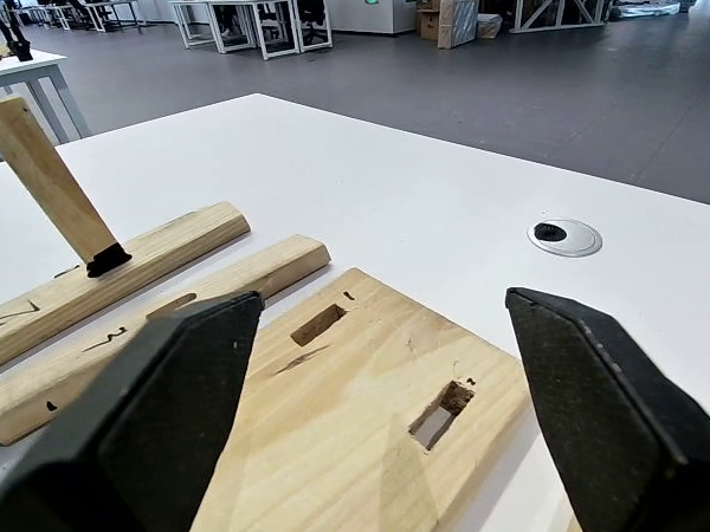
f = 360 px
point column 444, row 369 depth (from camera): 17.6 centimeters
point column 444, row 255 to point column 257, row 376 depth separation: 10.6 centimeters
measured depth of point column 310, row 384: 17.9 centimeters
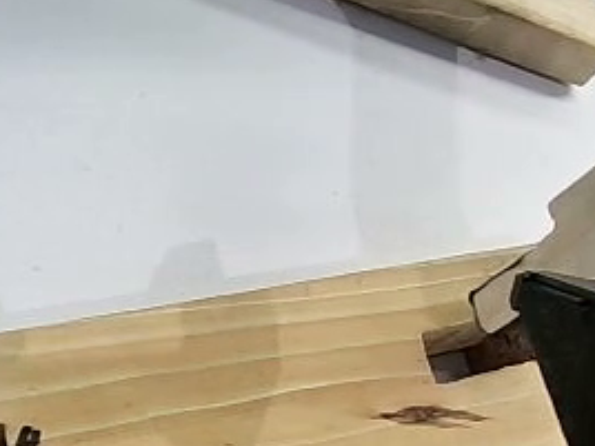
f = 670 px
point column 376, row 411 depth (from camera): 16.3 centimeters
point column 376, row 223 to point column 1, row 9 depth separation: 2.9 centimeters
measured depth of point column 451, row 96: 26.1 centimeters
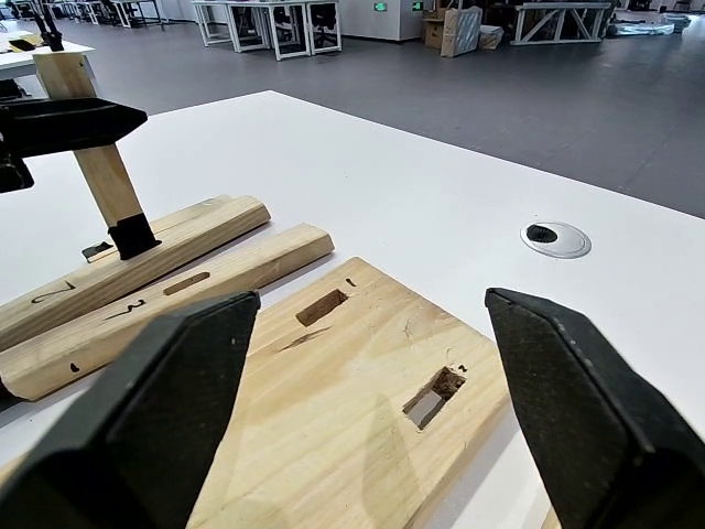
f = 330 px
point column 282, row 348 depth (from camera): 18.6 centimeters
point column 281, row 110 to point column 281, row 434 depth separation: 48.2 centimeters
measured depth of point column 449, row 463: 13.8 centimeters
